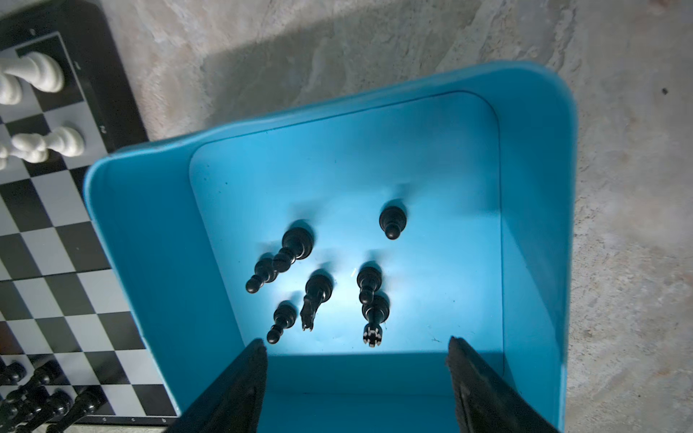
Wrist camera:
1. If the wrist camera were rolled a full turn about its viewing axis before the shot, which side of the black pawn @ x=285, y=313 would the white pawn @ x=68, y=148 appear on, right or left?
left
2. If a vertical line swept across the image from left to right, which would it hit last: the black pawn @ x=285, y=313 or the white pawn @ x=68, y=148?
the black pawn
